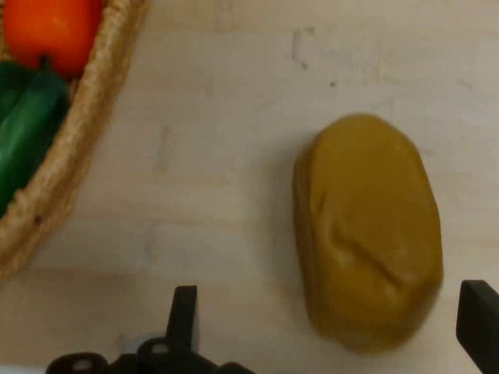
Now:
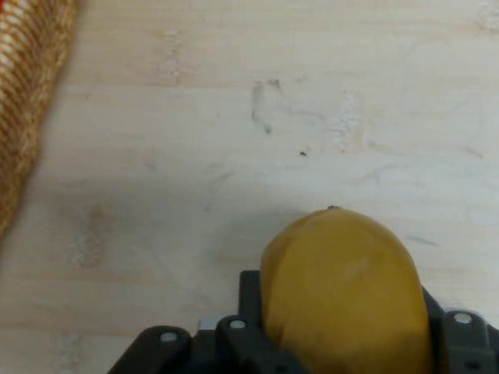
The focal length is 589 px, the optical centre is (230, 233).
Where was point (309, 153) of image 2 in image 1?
[337, 85]
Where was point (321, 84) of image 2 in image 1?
[347, 31]
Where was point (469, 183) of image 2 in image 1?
[462, 108]
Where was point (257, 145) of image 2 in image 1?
[295, 78]
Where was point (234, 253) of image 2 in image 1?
[277, 161]
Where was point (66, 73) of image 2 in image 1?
[141, 21]
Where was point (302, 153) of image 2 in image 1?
[331, 84]
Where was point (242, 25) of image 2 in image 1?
out of view
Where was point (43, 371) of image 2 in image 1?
[124, 250]
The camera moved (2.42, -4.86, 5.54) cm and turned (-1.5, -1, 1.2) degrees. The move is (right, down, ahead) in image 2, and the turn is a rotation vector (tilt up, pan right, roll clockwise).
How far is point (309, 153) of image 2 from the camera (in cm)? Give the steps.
Match in image 1: (337, 85)
Lens distortion: small
Corrected for the turn = (337, 85) rotated by (1.5, 1, -1.2) degrees = (345, 66)
Shift in y = 66 − 153 = -87 px
Pixels from centre = 66 − 233 = -167 px
Depth = (focal length × move down − pixels from centre × move ahead) / shift = (589 × (-4.86) − (-167) × 5.54) / (-87) = (-2862.54 − (-925.18)) / (-87) = -1937.36 / (-87) = 22.3 cm
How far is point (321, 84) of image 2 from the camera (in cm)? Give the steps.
Match in image 1: (347, 31)
Lens distortion: small
Corrected for the turn = (347, 31) rotated by (1.5, 1, -1.2) degrees = (354, 10)
Shift in y = 10 − 84 = -74 px
Pixels from centre = 10 − 233 = -223 px
Depth = (focal length × move down − pixels from centre × move ahead) / shift = (589 × (-4.86) − (-223) × 5.54) / (-74) = (-2862.54 − (-1235.42)) / (-74) = -1627.12 / (-74) = 22.0 cm
